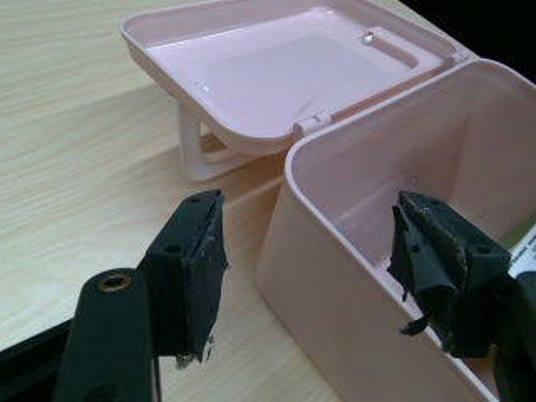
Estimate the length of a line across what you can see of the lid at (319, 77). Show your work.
True span ≈ 18.4 cm
Edge pixels: (153, 77), (429, 77)
Span in pixels = 429 - 153 = 276 px
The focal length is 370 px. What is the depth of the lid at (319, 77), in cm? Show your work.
Distance = focal length * true span / span in pixels = 370 * 18.4 / 276 = 24.7 cm
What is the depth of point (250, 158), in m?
0.32
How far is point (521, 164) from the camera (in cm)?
28.3
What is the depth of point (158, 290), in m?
0.07
